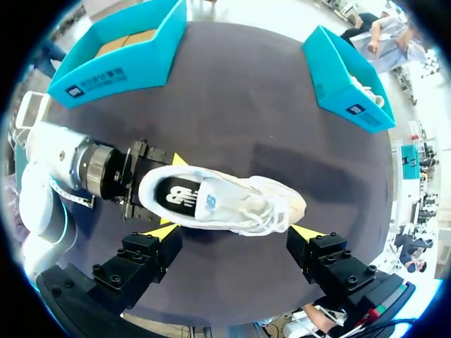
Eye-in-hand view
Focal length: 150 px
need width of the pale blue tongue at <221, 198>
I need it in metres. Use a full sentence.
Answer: The physical width of the pale blue tongue at <221, 198> comes out to 0.053m.
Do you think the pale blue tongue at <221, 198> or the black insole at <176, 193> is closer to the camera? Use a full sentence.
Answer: The nearer to the camera, of the pale blue tongue at <221, 198> and the black insole at <176, 193>, is the pale blue tongue.
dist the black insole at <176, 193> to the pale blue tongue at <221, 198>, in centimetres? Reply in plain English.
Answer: Straight-line distance, the black insole at <176, 193> to the pale blue tongue at <221, 198>: 8.5cm.
